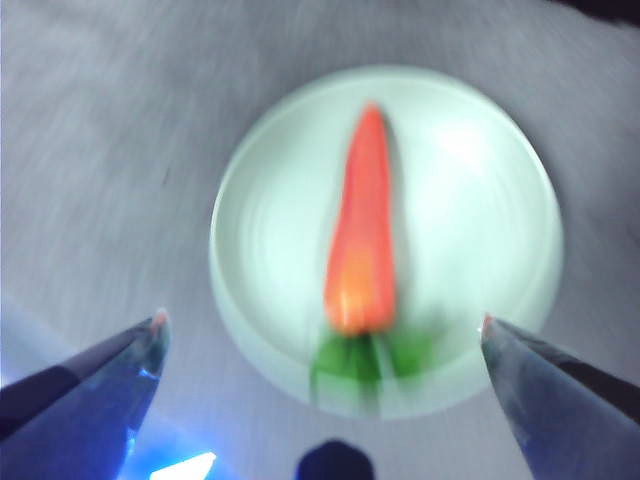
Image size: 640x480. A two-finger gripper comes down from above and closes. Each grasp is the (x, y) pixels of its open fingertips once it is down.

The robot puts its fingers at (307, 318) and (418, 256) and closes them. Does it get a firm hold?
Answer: Yes

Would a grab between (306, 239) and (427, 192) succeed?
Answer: Yes

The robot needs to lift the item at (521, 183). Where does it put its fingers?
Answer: [[324, 221], [411, 222]]

